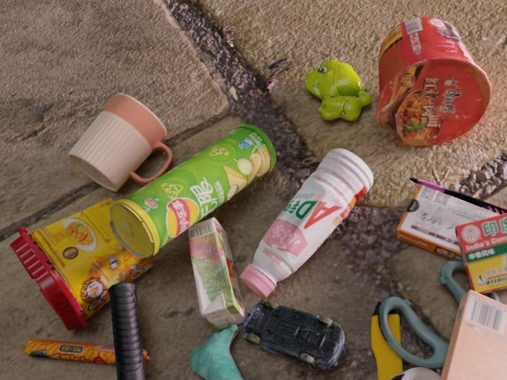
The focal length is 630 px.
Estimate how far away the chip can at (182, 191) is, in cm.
74.9
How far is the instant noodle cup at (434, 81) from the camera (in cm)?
78.8
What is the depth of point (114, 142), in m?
0.803
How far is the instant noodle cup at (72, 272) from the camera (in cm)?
74.7
